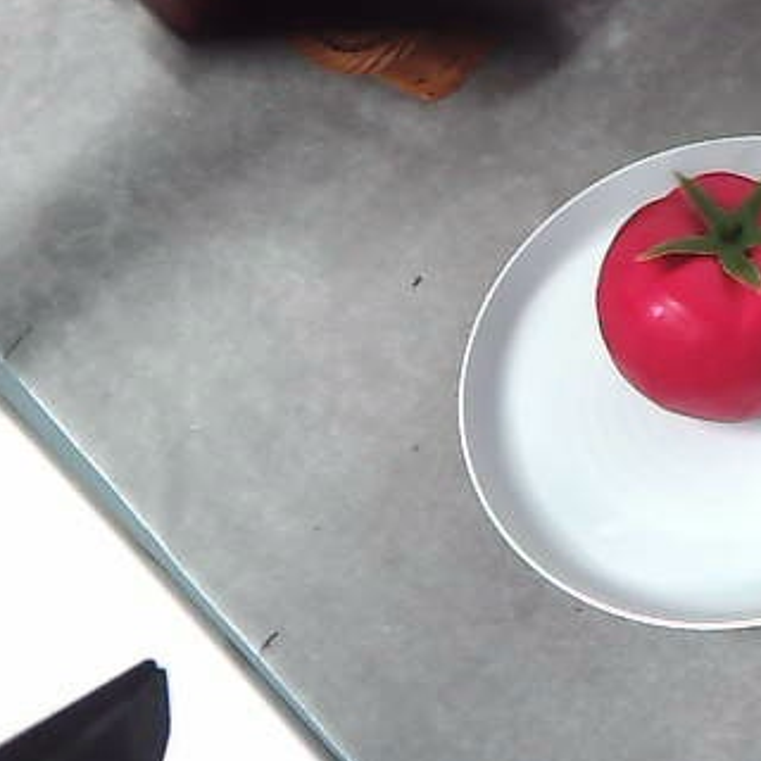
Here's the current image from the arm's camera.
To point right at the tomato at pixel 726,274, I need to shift 0.068 m to the right and 0.001 m up.
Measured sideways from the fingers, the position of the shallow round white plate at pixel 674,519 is 0.061 m to the right.
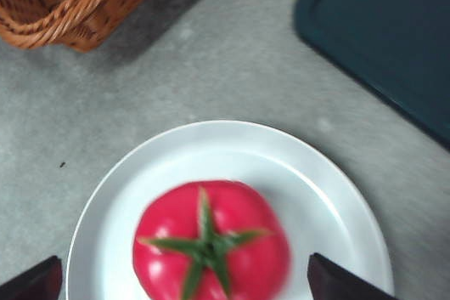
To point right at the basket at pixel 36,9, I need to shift 0.120 m to the left and 0.084 m up.
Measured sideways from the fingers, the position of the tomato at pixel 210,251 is 0.011 m to the right.
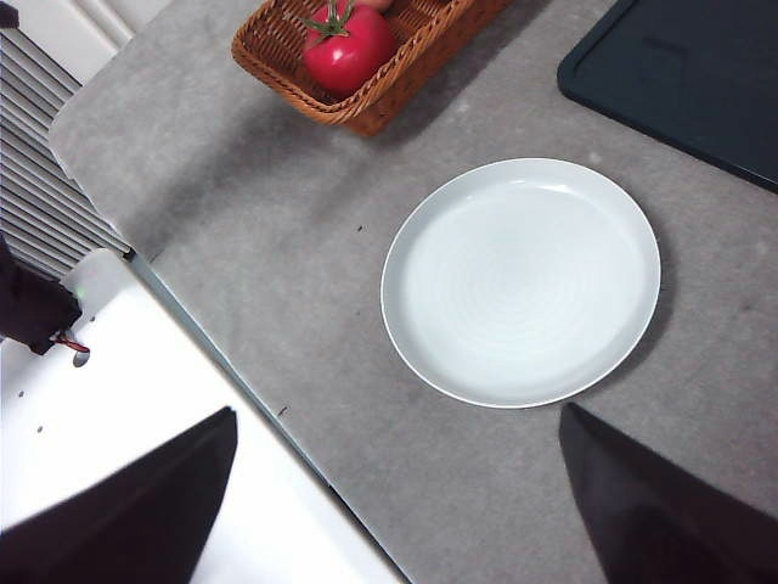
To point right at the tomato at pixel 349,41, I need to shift 0.040 m to the left and 0.099 m up.
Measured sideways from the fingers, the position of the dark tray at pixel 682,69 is 0.207 m to the right.
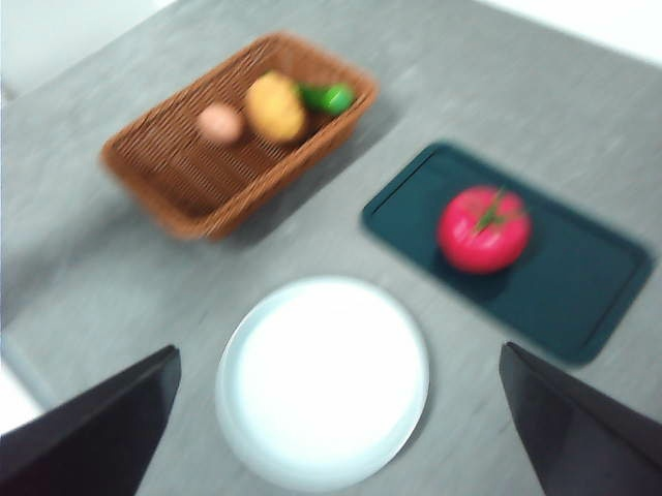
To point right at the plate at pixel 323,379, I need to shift 0.015 m to the left and 0.197 m down.
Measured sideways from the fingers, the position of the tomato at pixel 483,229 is 0.130 m to the right.
